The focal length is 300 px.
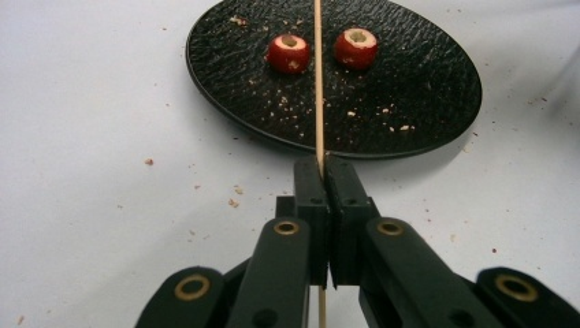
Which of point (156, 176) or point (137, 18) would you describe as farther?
point (137, 18)

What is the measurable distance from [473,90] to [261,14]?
175 millimetres

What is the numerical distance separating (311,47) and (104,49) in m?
0.160

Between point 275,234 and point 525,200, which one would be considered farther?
point 525,200

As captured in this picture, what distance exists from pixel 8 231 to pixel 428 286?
6.85 inches

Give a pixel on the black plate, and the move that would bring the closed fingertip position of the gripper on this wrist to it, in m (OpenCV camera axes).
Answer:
[416, 101], offset (0.077, -0.050, 0.090)

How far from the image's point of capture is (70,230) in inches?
5.42

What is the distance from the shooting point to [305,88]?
20.5cm

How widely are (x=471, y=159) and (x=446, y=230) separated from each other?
61mm

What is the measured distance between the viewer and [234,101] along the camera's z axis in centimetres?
17.4

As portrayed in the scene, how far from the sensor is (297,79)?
8.26 inches

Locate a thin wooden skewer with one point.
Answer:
[318,82]

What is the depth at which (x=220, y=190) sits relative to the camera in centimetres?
15.9

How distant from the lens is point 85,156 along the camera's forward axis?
0.164 metres

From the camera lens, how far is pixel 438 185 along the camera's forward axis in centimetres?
17.5

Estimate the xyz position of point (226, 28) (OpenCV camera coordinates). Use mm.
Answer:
(-49, -105, 227)

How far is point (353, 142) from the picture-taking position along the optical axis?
0.536 ft

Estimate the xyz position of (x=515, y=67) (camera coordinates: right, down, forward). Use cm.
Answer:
(20.4, -8.8, 26.8)

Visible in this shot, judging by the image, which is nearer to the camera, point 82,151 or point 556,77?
point 82,151
